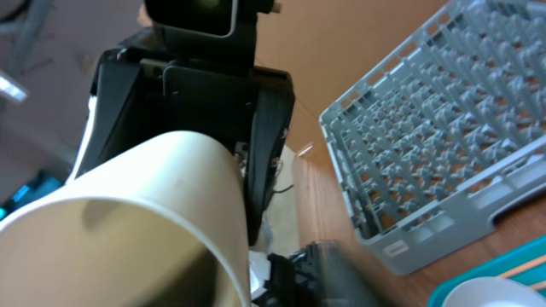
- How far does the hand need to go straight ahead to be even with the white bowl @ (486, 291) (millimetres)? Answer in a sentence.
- The white bowl @ (486, 291) lies ahead of the gripper tips, along the gripper axis, by 169 millimetres.
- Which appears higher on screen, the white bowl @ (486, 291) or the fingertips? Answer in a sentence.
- The fingertips are higher in the picture.
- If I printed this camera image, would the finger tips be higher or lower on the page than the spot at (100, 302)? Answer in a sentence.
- In the camera image, the finger tips appear higher than the spot at (100, 302).
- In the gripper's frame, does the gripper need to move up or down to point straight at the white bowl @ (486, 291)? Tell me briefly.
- Move the gripper down.
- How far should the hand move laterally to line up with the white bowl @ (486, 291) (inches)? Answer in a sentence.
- The horizontal offset in the image from the tool tip to the white bowl @ (486, 291) is 11 inches right.
